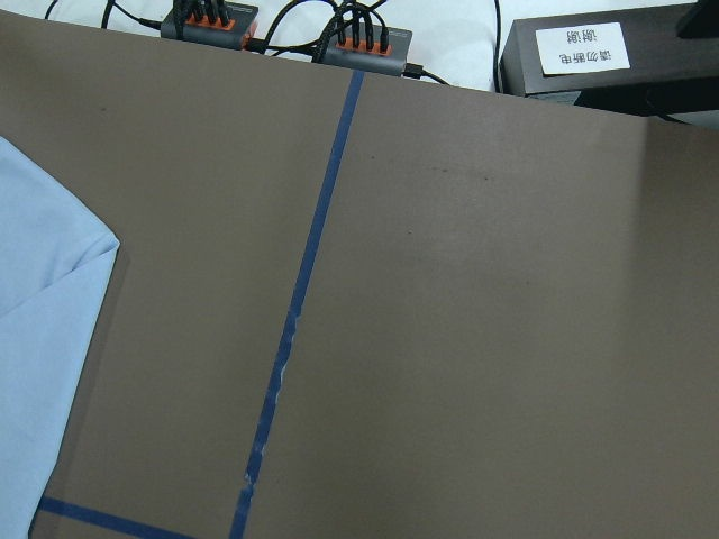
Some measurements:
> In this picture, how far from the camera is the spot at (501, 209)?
16.7 in or so.
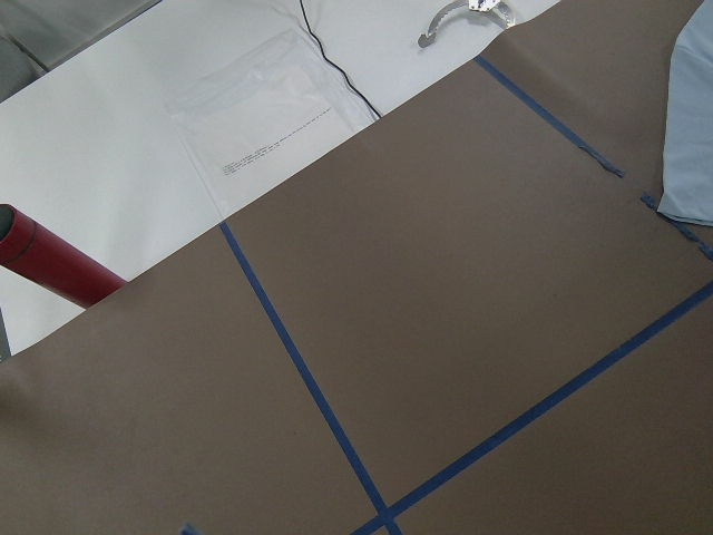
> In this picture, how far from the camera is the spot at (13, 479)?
22.7 in or so.
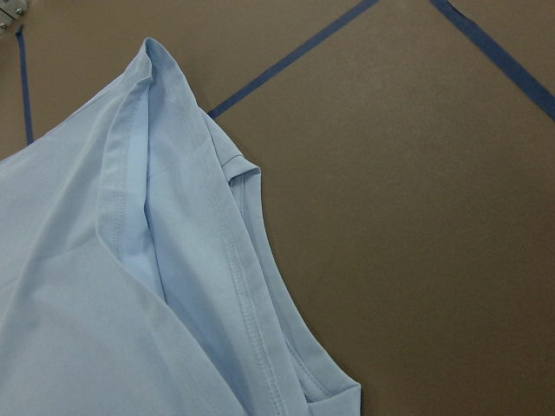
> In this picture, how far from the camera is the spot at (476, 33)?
10.3 in or so.
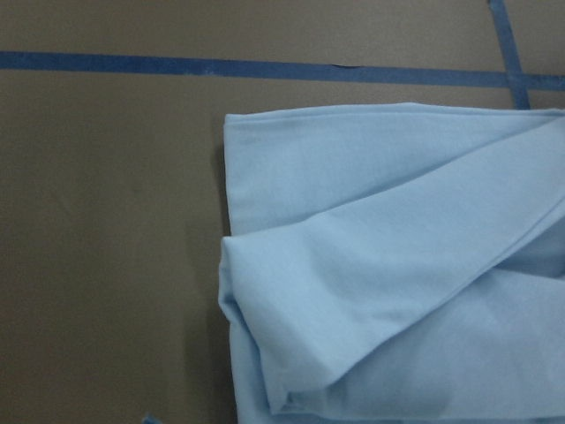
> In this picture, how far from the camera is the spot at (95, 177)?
7.3 in or so.
